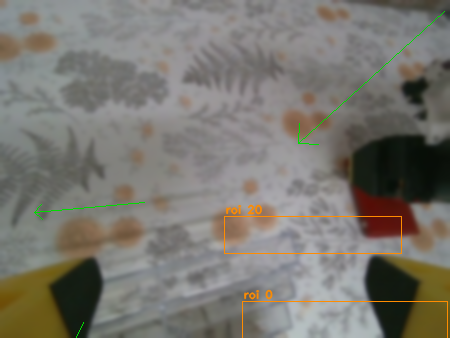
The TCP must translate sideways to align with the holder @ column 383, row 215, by 19.1cm right.
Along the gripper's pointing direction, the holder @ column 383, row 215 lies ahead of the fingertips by 21.1cm.
